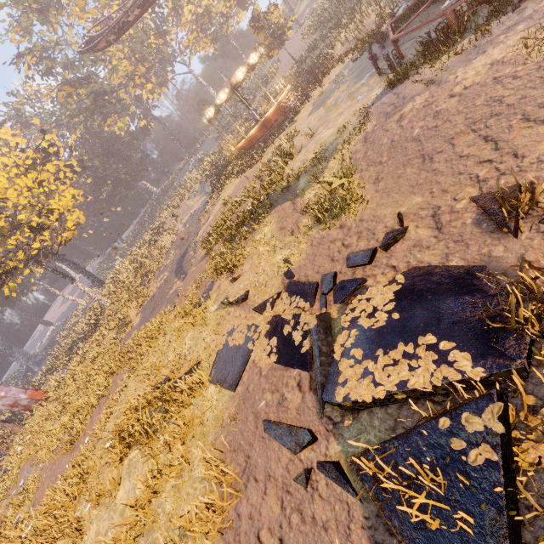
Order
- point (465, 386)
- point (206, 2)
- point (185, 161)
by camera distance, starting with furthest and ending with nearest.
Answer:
1. point (185, 161)
2. point (206, 2)
3. point (465, 386)

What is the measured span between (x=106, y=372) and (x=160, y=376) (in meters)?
6.53

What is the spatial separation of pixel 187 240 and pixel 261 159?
33.6ft

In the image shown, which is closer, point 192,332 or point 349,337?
point 349,337

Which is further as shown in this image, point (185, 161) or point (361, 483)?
point (185, 161)

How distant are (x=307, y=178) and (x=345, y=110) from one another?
15.9ft

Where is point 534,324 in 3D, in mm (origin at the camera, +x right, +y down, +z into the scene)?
(2661, 530, 2760)

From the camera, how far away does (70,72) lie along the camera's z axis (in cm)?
5256

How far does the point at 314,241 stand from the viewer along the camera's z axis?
7367 mm

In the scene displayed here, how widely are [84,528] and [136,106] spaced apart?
77013 millimetres

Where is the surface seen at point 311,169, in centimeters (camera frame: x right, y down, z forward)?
(142, -369, 979)

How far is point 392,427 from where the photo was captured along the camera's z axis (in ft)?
10.8

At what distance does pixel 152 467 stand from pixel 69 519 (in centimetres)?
240

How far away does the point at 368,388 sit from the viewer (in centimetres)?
346

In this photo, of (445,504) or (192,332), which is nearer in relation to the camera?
(445,504)

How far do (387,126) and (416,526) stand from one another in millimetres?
8579

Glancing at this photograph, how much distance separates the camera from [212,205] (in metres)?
24.9

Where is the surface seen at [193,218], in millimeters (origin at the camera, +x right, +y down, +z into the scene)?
(-9331, -6406, 32281)

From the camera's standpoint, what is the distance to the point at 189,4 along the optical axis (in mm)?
48000

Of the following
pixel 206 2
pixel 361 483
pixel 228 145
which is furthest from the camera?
pixel 206 2

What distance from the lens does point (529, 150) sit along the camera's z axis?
13.8ft

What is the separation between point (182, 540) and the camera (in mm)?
4527

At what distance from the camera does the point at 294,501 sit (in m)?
3.59
